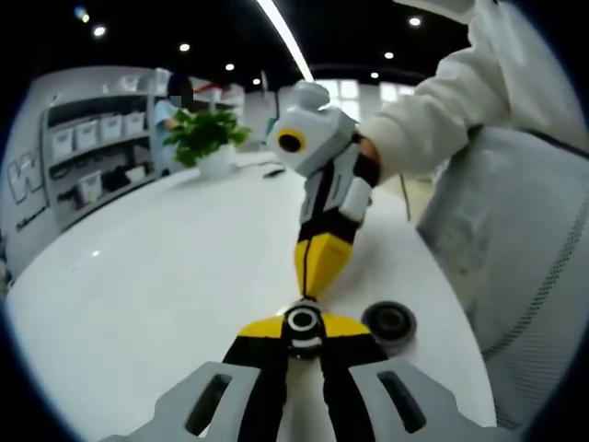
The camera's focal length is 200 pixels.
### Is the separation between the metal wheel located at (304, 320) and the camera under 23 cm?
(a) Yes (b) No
(a)

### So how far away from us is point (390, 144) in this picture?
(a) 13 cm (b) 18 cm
(b)

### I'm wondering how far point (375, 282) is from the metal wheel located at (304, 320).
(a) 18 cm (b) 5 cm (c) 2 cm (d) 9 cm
(d)

